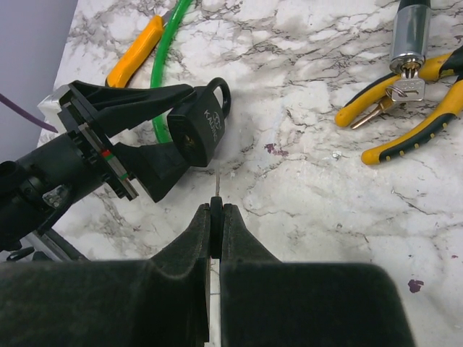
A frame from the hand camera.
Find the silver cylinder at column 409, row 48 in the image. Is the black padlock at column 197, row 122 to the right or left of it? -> Left.
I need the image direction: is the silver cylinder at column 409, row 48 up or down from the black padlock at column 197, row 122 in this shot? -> Up.
